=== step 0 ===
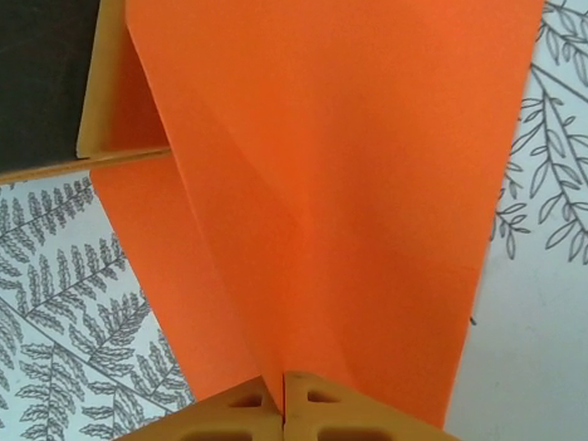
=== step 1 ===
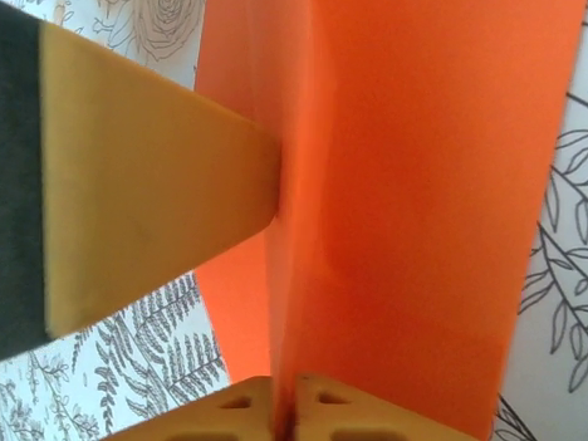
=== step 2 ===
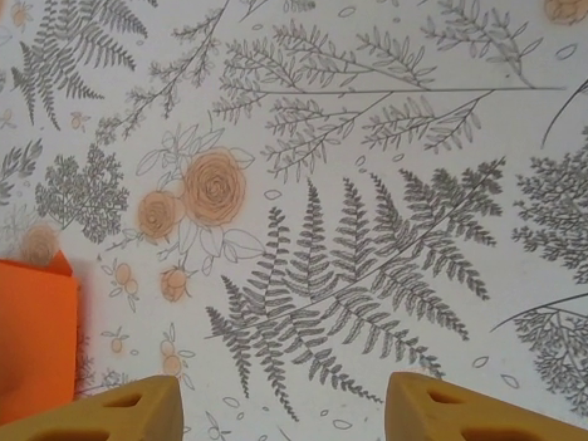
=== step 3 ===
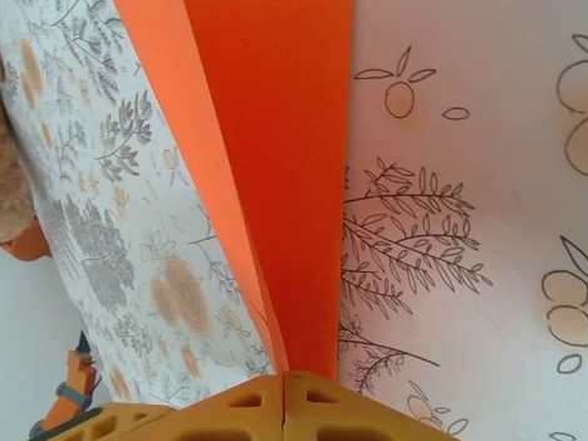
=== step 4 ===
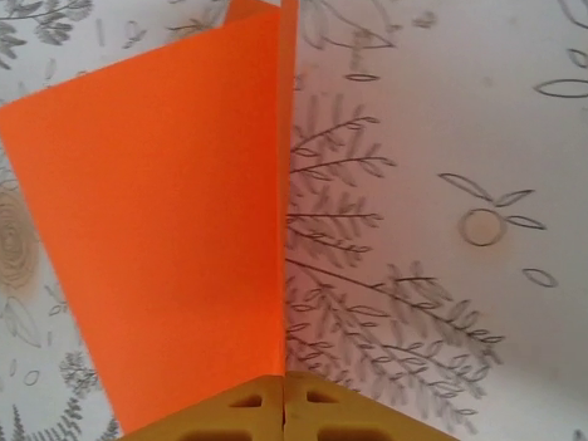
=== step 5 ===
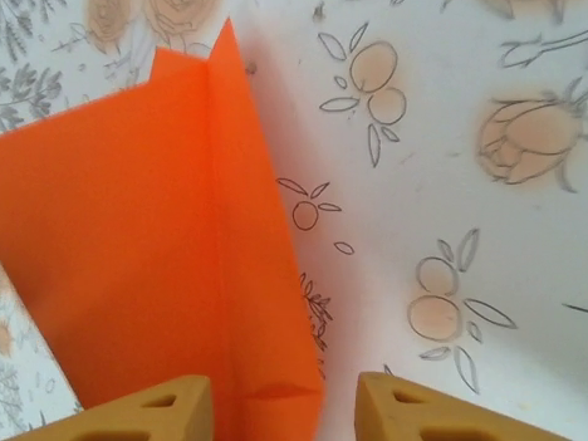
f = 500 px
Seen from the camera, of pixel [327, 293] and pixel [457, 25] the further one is pixel [327, 293].
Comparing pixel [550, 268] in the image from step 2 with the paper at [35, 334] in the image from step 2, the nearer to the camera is pixel [550, 268] in the image from step 2.
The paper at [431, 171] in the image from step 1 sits 8.9 centimeters from the camera.
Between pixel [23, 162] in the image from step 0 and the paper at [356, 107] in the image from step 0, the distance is 6.5 centimeters.
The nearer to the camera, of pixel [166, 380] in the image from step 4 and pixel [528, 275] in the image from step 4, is pixel [528, 275] in the image from step 4.
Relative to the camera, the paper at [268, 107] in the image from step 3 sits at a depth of 12.9 centimeters.
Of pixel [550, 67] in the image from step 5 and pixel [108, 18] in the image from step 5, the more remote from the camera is pixel [108, 18] in the image from step 5.
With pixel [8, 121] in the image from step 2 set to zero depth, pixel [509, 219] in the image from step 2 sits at -15.0 centimeters.
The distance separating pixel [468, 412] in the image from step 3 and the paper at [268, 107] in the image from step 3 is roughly 9.5 centimeters.
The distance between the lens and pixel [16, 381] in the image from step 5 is 27.0 centimeters.
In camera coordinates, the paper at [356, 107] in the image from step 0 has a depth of 10.7 centimeters.
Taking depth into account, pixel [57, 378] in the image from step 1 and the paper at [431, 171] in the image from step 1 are 19.5 centimeters apart.
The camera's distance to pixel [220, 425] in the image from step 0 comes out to 7.2 centimeters.
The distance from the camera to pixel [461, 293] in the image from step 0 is 10.1 centimeters.
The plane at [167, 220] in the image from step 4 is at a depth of 11.4 centimeters.
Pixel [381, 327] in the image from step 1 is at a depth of 9.6 centimeters.
